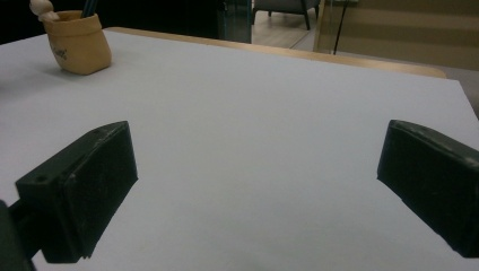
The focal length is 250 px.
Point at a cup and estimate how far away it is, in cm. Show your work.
Pixel: (78, 43)
Edges: (52, 51), (102, 32)
Size in pixels = √((102 - 52)² + (51 - 32)²) = 53 px
True size ≈ 8.0 cm
Depth = focal length × true size / size in pixels = 250 × 8.0 / 53 = 37.7 cm
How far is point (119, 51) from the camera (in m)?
0.47
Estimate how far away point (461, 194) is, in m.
0.06
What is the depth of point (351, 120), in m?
0.26
